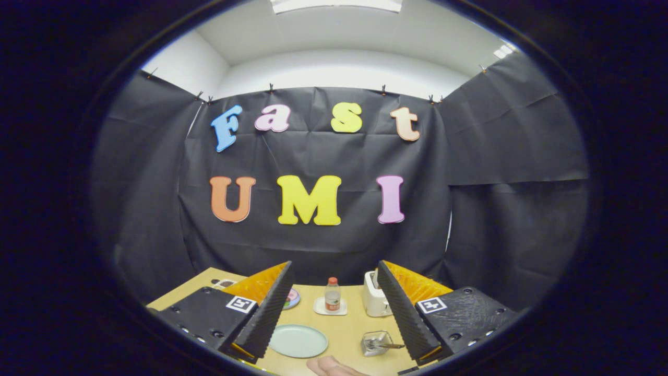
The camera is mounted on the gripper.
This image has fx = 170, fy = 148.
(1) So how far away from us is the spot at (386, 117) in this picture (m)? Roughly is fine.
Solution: Roughly 0.99 metres from the viewpoint.
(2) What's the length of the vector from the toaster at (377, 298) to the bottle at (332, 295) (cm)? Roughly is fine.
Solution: About 15 centimetres, straight-line.
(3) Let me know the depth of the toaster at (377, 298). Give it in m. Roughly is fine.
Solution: About 0.44 metres.
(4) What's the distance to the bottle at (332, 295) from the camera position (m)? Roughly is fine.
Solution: I'd say 0.47 metres.
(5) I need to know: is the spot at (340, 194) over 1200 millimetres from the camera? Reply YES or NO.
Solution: NO
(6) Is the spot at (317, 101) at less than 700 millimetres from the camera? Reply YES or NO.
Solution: NO
